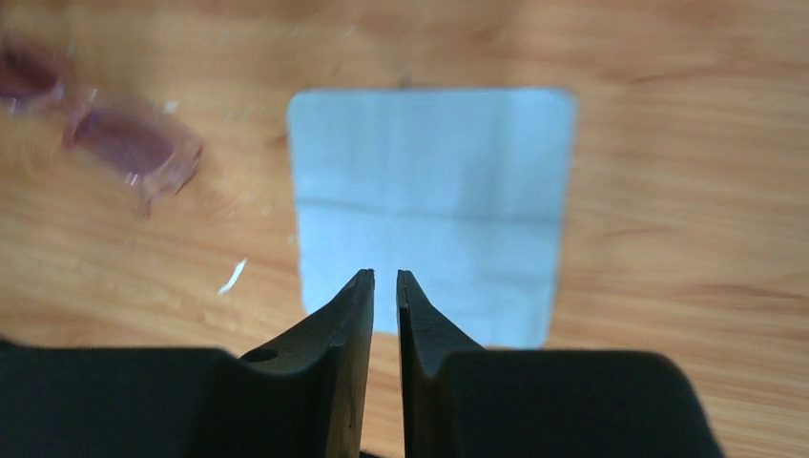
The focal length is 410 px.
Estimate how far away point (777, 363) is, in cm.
18.8
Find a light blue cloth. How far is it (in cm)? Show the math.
Position in the image: (430, 167)
Endpoints: (298, 218), (562, 218)
Span in the image = 562 - 298 = 264 px
True span ≈ 13.9 cm
Distance = focal length × true span / span in the image = 410 × 13.9 / 264 = 21.6 cm
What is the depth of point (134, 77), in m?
0.23
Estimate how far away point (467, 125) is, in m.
0.19
